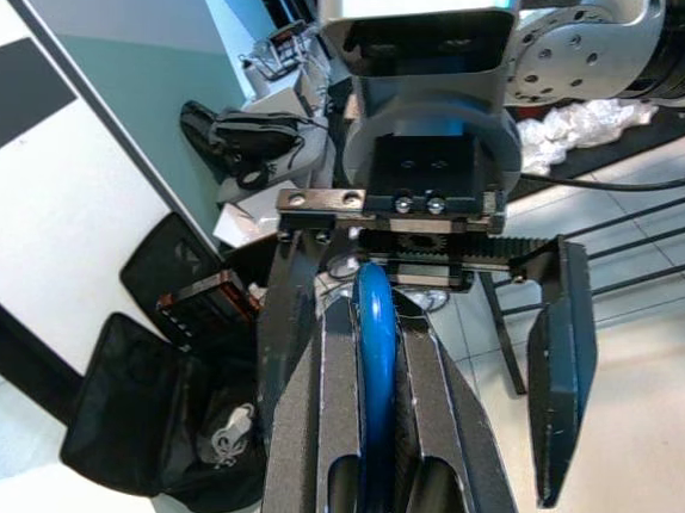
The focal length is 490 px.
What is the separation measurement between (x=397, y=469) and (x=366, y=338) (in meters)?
0.02

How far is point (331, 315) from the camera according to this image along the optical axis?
0.09 meters

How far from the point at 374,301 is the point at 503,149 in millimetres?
112

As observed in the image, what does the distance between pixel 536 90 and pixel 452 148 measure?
0.10 metres

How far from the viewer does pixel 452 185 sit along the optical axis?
5.94 inches

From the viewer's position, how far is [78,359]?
0.96m

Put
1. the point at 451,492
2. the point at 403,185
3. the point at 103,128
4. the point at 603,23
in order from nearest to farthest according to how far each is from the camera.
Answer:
1. the point at 451,492
2. the point at 403,185
3. the point at 603,23
4. the point at 103,128

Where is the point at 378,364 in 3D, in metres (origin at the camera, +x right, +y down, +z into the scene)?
(0.006, 0.018, 0.080)

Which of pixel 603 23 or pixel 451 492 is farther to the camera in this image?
pixel 603 23

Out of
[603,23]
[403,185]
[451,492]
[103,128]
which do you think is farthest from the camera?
[103,128]

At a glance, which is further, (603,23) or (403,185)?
(603,23)

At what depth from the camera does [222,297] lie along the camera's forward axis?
3.506ft

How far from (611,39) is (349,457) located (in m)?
0.22

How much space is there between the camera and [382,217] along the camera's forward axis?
15.6 cm

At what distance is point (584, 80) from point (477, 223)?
0.12 meters

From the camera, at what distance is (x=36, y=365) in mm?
919

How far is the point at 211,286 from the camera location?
1056 mm

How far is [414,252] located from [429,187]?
32 mm

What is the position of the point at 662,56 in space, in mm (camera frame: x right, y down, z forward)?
(153, -95, 231)

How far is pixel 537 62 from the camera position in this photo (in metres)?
0.21

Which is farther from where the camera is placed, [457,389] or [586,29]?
[586,29]

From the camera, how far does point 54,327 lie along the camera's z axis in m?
0.94

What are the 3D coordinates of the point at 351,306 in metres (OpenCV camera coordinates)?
(0.002, 0.009, 0.089)
